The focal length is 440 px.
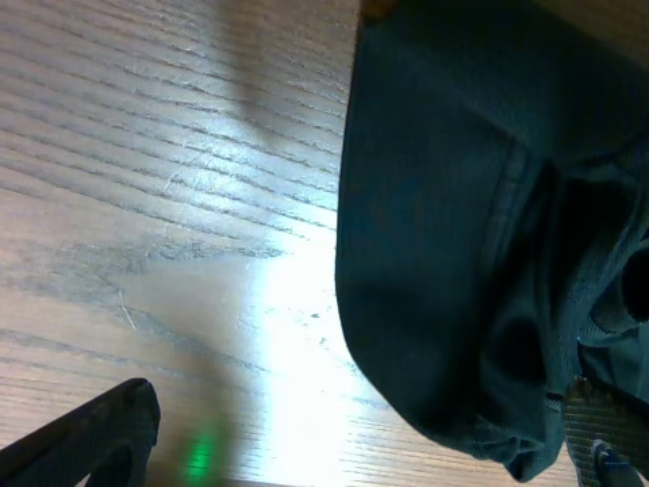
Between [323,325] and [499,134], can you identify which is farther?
[323,325]

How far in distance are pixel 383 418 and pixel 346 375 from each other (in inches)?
1.59

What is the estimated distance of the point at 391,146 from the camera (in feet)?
0.510

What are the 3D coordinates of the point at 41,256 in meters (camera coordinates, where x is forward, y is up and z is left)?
(0.180, -0.005, 0.110)

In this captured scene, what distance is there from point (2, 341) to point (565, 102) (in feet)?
0.806

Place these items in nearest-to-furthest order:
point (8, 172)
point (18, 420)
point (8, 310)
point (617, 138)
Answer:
1. point (617, 138)
2. point (8, 172)
3. point (8, 310)
4. point (18, 420)

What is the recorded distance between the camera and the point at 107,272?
0.605ft

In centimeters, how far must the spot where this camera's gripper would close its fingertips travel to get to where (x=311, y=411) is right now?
14.8

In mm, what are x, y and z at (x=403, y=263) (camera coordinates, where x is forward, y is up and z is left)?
(179, -8, -33)

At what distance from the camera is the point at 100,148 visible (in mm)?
157

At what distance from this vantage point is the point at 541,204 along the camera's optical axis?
6.31 inches

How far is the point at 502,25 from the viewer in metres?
0.130

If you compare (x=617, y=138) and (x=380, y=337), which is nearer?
(x=617, y=138)

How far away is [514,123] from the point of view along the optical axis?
0.472 feet

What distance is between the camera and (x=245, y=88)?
14.7 centimetres

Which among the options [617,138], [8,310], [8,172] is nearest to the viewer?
[617,138]

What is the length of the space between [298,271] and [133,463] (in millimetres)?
105

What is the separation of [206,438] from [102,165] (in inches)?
6.13

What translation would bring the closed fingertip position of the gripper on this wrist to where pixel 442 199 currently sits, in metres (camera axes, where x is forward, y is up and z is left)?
(0.069, 0.051, -0.038)

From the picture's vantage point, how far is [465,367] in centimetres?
19.1

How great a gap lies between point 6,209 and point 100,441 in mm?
128

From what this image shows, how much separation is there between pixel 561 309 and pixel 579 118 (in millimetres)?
70

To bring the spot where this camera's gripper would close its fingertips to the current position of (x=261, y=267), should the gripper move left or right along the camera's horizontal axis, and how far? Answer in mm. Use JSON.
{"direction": "left", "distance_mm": 33}

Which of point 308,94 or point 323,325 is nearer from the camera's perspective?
point 308,94

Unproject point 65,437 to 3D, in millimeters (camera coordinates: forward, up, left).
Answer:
(70, -30, 40)

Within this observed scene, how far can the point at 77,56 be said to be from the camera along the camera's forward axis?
0.142 meters

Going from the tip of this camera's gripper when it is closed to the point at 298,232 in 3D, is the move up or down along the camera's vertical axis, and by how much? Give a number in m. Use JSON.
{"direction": "up", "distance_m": 0.038}
